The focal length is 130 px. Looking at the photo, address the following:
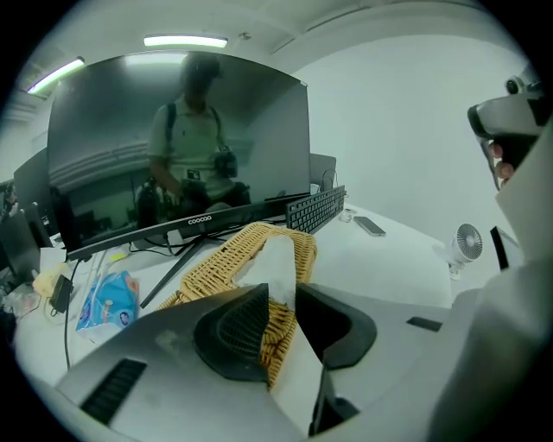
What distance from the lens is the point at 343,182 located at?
0.75 m

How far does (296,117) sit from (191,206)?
1.092 feet

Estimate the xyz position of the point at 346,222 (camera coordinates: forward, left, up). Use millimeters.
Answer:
(500, -277, -8)

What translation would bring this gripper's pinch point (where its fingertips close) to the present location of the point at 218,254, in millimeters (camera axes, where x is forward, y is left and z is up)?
(57, 91, 7)

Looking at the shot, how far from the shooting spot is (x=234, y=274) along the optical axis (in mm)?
142

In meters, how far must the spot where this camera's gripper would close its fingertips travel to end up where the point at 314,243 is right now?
0.11

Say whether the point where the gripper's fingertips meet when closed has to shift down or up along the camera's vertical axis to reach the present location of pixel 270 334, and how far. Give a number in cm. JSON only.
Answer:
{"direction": "down", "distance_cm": 4.6}

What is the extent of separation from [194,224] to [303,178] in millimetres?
299

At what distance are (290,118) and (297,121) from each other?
2.5cm

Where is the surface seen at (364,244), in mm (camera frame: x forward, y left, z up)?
(359, -265, -76)

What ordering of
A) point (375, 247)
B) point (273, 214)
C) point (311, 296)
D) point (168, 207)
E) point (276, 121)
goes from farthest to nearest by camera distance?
point (273, 214) > point (375, 247) > point (276, 121) > point (168, 207) > point (311, 296)

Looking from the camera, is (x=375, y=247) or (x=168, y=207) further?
(x=375, y=247)

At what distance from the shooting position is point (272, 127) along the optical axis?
0.859 ft

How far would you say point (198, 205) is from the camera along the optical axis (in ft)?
0.72

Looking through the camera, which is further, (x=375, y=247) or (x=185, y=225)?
(x=375, y=247)

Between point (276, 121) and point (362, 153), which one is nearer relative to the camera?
point (276, 121)

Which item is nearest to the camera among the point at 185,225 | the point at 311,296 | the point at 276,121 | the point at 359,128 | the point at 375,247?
the point at 311,296

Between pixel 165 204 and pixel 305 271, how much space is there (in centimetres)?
24.8

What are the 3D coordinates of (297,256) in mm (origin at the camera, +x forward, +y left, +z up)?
(175, -26, -50)

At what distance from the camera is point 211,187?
22.6 centimetres

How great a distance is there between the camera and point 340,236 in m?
0.40

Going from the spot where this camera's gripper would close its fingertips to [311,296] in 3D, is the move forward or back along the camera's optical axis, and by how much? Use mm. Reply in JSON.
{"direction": "back", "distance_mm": 30}

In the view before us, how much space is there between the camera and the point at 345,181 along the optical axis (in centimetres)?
73.5

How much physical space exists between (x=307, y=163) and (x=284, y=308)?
35.6 cm

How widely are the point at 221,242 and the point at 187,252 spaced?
86mm

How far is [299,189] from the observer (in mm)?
361

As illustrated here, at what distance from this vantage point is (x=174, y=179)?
0.18 m
